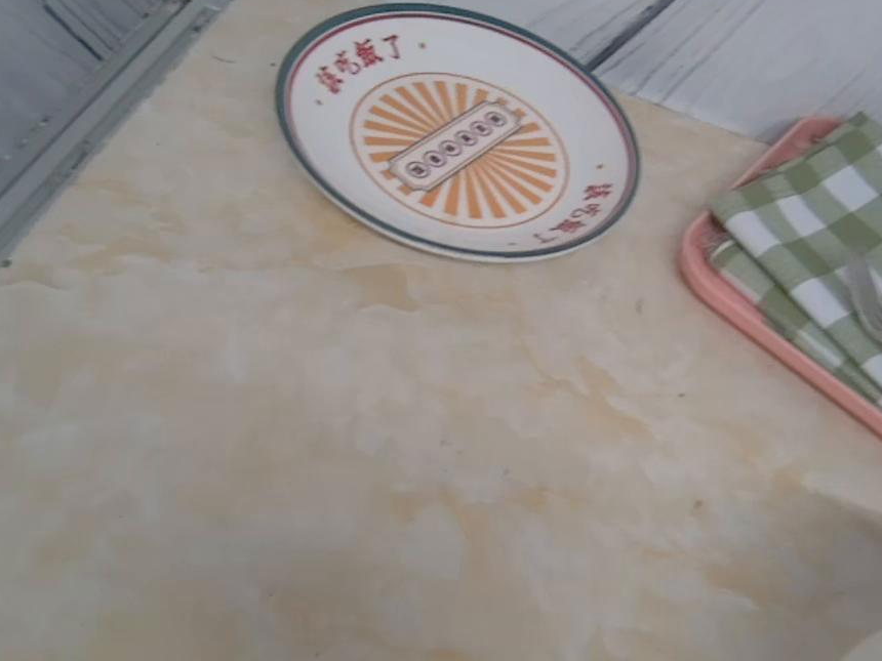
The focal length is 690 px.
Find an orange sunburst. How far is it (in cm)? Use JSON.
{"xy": [460, 147], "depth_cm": 38.8}
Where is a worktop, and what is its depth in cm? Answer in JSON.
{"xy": [291, 572], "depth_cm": 25.2}
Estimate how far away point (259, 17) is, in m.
0.42
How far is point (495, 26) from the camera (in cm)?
43.4
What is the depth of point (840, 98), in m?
0.44
